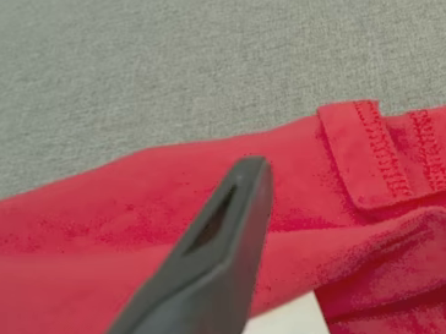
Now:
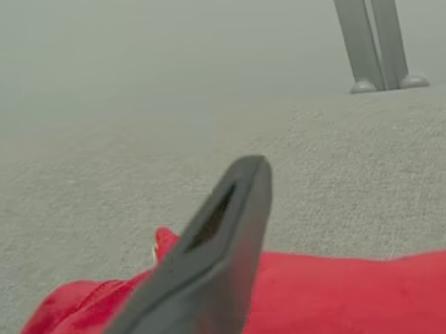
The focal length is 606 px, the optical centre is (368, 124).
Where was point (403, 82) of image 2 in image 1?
out of view
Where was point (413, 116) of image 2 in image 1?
[55, 5]
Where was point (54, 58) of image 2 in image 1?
out of view
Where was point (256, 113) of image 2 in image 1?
out of view
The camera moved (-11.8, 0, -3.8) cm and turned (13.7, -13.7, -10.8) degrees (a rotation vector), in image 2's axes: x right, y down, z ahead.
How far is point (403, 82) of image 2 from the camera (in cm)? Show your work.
Match in image 1: out of view, so can't triangulate
Depth by eye ≈ 82.9 cm
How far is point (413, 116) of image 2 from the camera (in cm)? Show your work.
Match in image 1: (55, 5)
Lens distortion: small
With the camera's turn undone = (55, 5) rotated by (-13.7, 13.7, 10.8) degrees = (238, 117)
Disparity in x = 238 - 413 = -175 px
Pixels from centre = 238 - 368 = -130 px
Depth = (focal length · move right - pixels from centre · move ahead) / disparity = (606 · (-11.8) - (-130) · (-3.8)) / (-175) = (-7150.8 - 494) / (-175) = -7644.8 / (-175) = 43.7 cm
